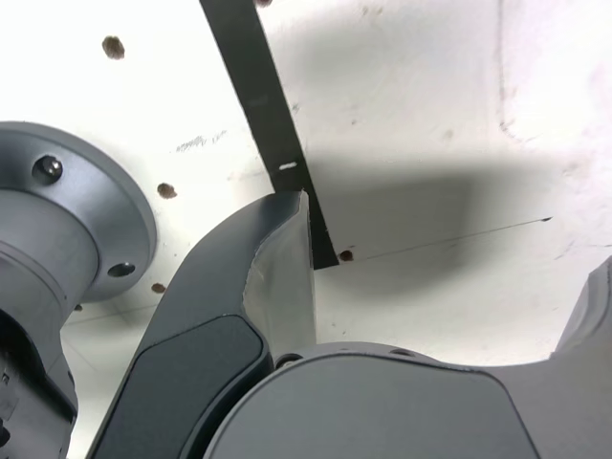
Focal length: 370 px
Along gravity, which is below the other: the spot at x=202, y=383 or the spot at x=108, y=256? The spot at x=108, y=256
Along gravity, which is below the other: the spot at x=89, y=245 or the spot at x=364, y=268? The spot at x=364, y=268
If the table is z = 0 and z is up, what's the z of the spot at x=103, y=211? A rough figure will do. 16 mm
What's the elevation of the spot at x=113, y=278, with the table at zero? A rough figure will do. 19 mm
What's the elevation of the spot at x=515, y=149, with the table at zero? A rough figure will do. 0 mm
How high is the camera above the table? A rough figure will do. 167 mm
